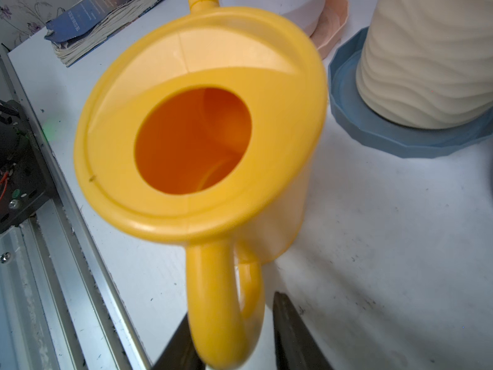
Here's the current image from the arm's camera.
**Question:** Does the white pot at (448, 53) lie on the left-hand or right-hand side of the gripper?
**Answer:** right

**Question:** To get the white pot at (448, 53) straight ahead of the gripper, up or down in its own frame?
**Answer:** up

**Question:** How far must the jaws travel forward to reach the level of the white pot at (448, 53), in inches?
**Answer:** 2.8

